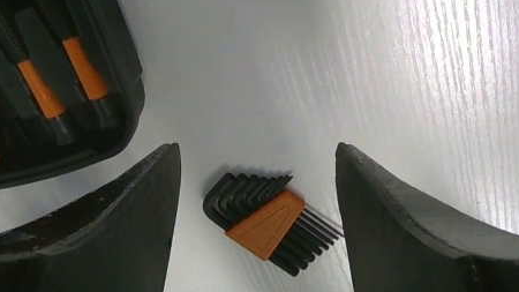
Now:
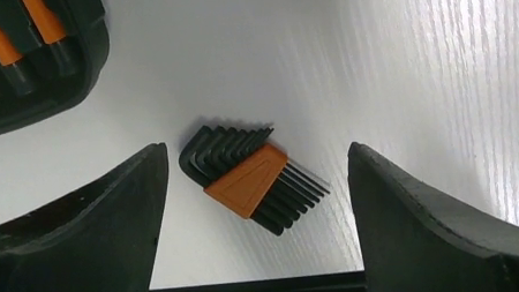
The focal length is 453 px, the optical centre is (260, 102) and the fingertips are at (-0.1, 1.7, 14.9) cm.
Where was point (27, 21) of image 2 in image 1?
[73, 79]
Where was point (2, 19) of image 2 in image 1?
[51, 77]
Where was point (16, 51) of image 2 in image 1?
[60, 105]
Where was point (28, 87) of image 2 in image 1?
[68, 137]
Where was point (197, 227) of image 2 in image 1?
[217, 268]
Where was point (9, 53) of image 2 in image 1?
[54, 107]
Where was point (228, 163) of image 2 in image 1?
[249, 207]
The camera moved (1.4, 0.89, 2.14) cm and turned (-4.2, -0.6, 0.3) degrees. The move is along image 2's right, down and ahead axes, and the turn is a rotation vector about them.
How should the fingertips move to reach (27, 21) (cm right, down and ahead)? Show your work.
In image 1: (73, 79)
Lens distortion: small
Corrected for the turn = (73, 79) rotated by (4.2, 0.6, -0.3) degrees = (77, 47)
Parallax in x = 77 − 27 = 50 px
Pixels from centre = 77 − 260 = -183 px
Depth = (focal length × move right − pixels from centre × move ahead) ÷ parallax = (453 × 1.4 − (-183) × 2.14) ÷ 50 = (634.2 − (-391.62)) ÷ 50 = 1025.82 ÷ 50 = 20.5 cm
Right of the camera = (x − centre x) × depth ÷ focal length = (27 − 260) × 20.5 ÷ 453 = -10.5 cm
Down from the camera = (y − centre y) × depth ÷ focal length = (21 − 102) × 20.5 ÷ 453 = -3.7 cm
Offset = (right, down, depth) − fingertips = (-10.5, -3.7, 20.5) − (-0.1, 1.7, 14.9) = (-10.4, -5.4, 5.6) cm
If I closed now, would that point be between the fingertips? no
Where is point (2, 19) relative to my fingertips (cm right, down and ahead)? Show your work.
In image 1: (51, 77)
Lens distortion: small
Corrected for the turn = (51, 77) rotated by (4.2, 0.6, -0.3) degrees = (55, 45)
Parallax in x = 55 − 2 = 53 px
Pixels from centre = 55 − 260 = -205 px
Depth = (focal length × move right − pixels from centre × move ahead) ÷ parallax = (453 × 1.4 − (-205) × 2.14) ÷ 53 = (634.2 − (-438.7)) ÷ 53 = 1072.9 ÷ 53 = 20.2 cm
Right of the camera = (x − centre x) × depth ÷ focal length = (2 − 260) × 20.2 ÷ 453 = -11.5 cm
Down from the camera = (y − centre y) × depth ÷ focal length = (19 − 102) × 20.2 ÷ 453 = -3.7 cm
Offset = (right, down, depth) − fingertips = (-11.5, -3.7, 20.2) − (-0.1, 1.7, 14.9) = (-11.4, -5.4, 5.3) cm
If I closed now, would that point be between the fingertips? no
